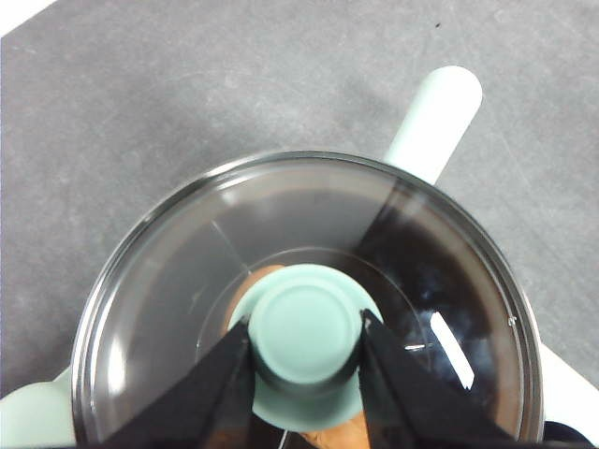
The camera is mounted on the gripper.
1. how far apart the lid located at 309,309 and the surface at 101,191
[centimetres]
about 28.1 cm
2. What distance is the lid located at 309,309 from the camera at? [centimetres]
about 11.2 cm
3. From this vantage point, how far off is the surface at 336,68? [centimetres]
about 37.0 cm
